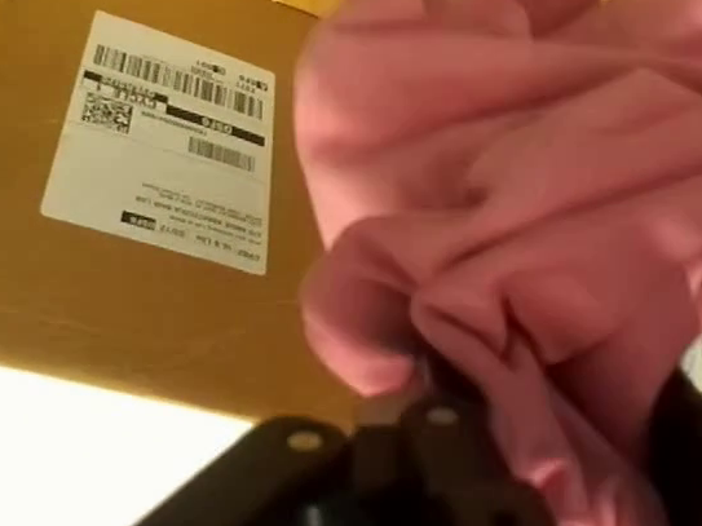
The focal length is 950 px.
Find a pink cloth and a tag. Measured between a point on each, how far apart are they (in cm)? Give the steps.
Pink cloth: at (574, 151), depth: about 14.0 cm
Tag: at (160, 173), depth: about 45.2 cm
Difference in the image plane: about 12.9 cm
Depth difference = 45.2 - 14.0 = 31.2 cm
Distance = sqrt(difference in the image plane^2 + depth difference^2) = sqrt(12.9^2 + 31.2^2) = 33.8 cm
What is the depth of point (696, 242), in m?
0.137
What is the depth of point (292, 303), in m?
0.434
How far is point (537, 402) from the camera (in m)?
0.132
